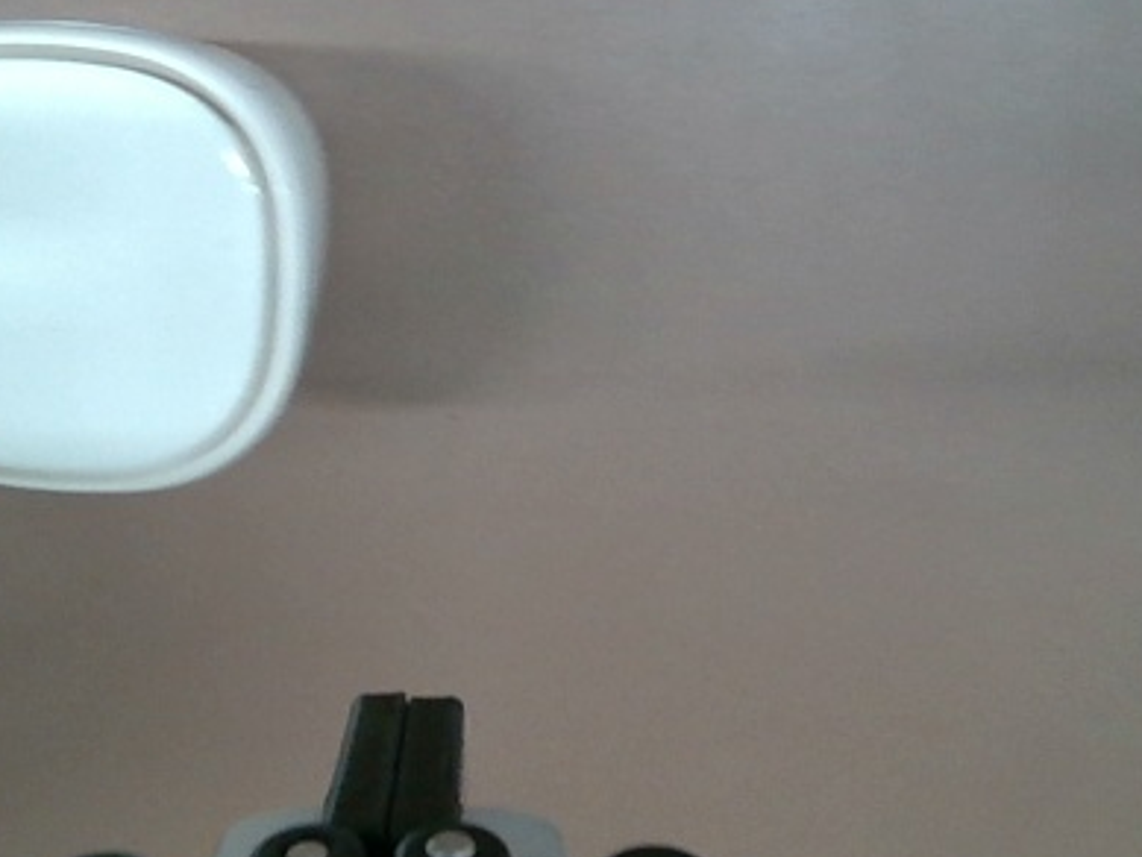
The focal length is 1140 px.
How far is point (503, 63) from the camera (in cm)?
43.1
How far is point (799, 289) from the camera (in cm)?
46.2
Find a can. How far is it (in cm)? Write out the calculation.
Position in the image: (74, 256)
Edges: (71, 24), (71, 491)
Size in pixels = 491 - 24 = 467 px
Real size: about 13.5 cm
Distance = focal length * real size / size in pixels = 1140 * 13.5 / 467 = 33.0 cm
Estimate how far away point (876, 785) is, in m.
0.532
